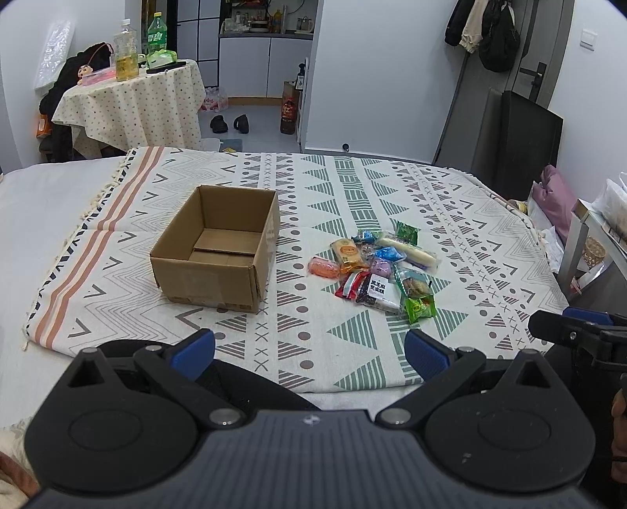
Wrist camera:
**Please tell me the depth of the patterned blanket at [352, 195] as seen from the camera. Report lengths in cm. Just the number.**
72.2

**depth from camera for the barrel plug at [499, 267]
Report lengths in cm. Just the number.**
Not in frame.

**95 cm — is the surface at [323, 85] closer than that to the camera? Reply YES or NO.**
NO.

